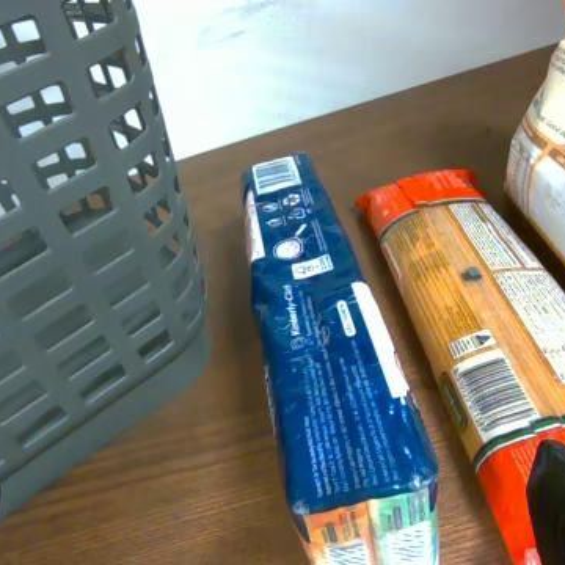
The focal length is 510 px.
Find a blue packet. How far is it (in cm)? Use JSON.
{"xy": [336, 377], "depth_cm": 21.4}
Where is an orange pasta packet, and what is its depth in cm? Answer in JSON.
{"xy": [509, 346], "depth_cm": 25.5}
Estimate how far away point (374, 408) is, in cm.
19.8
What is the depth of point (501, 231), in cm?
32.4
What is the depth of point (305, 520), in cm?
17.9
